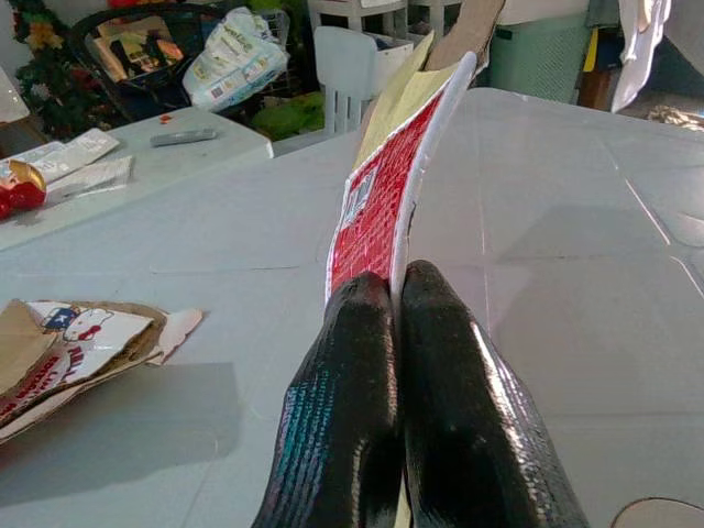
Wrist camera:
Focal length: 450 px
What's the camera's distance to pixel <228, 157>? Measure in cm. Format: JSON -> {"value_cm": 108.1}
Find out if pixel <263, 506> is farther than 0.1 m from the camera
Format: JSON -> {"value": false}
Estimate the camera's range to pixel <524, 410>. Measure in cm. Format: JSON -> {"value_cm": 6.2}
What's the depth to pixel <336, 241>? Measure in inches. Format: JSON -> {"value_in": 6.1}
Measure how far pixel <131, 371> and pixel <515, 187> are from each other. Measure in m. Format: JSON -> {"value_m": 0.256}
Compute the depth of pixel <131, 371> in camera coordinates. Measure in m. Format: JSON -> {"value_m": 0.194}
